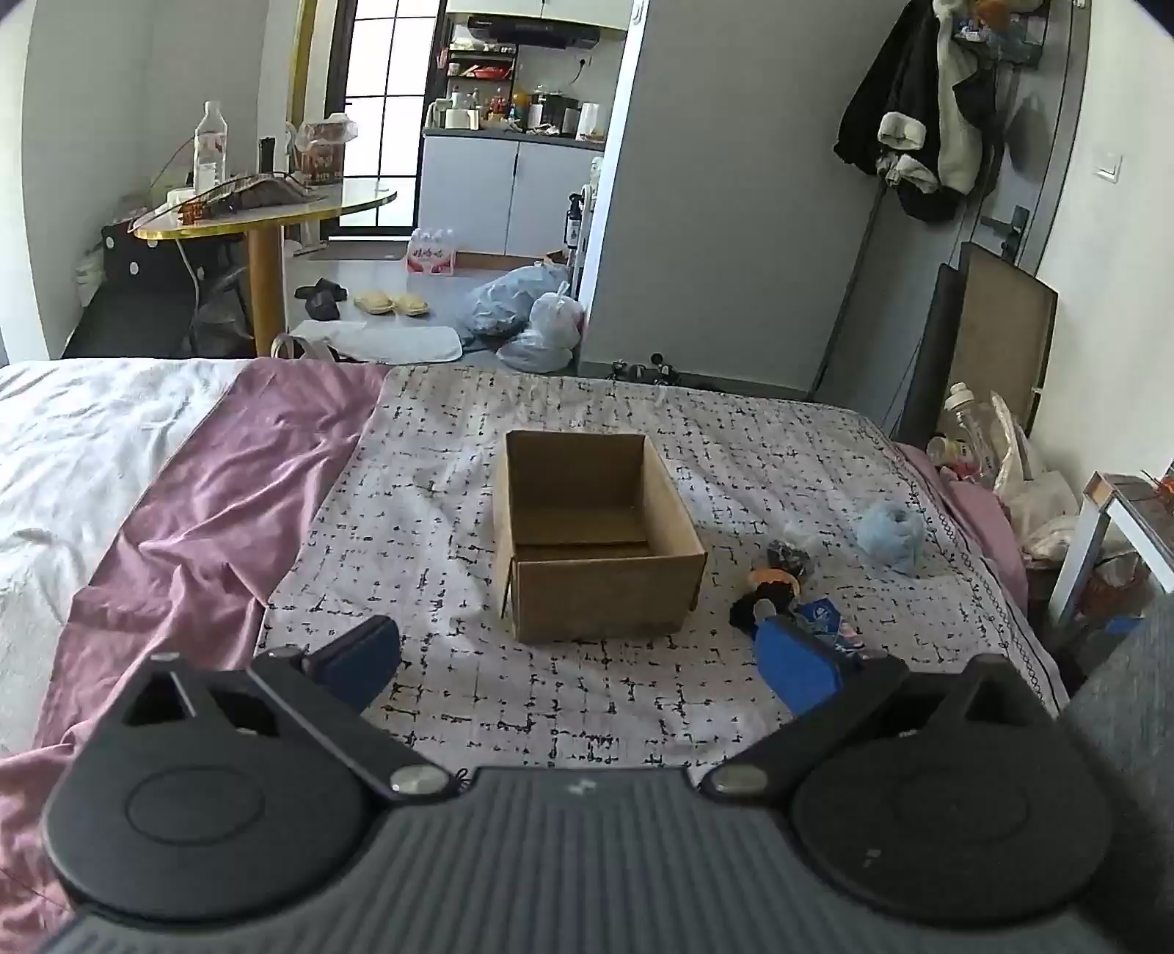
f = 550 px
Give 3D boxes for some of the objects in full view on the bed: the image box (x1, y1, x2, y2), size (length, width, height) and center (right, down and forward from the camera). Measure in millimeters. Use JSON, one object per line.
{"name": "cardboard box", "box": [493, 431, 707, 644], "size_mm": [216, 172, 106], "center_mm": [-3, 50, 532]}

